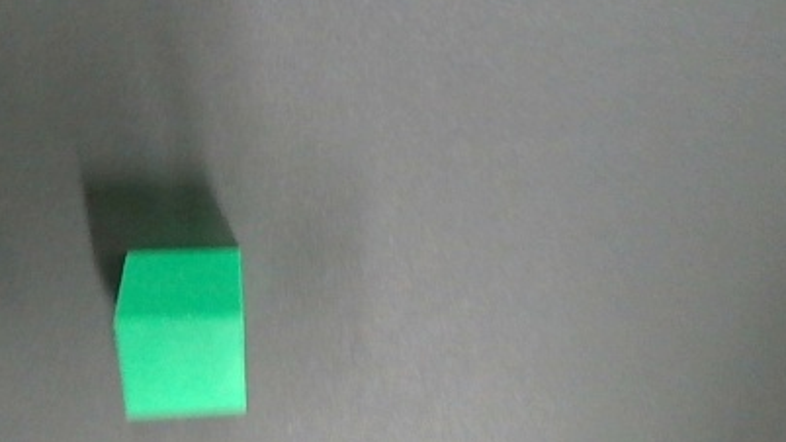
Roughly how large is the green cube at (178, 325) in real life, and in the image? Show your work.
Actual size: about 4.9 cm
Opposite edges: (176, 248), (182, 416)
Size in the image = sqrt((182 - 176)^2 + (416 - 248)^2) = 168 px
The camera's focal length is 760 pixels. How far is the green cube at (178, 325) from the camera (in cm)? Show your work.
Depth = focal length * actual size / size in the image = 760 * 4.9 / 168 = 22.2 cm
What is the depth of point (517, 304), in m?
0.255
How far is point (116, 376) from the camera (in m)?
0.254
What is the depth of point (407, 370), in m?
0.265
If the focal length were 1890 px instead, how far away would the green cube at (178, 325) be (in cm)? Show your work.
Depth = focal length * actual size / size in the image = 1890 * 4.9 / 168 = 55.1 cm
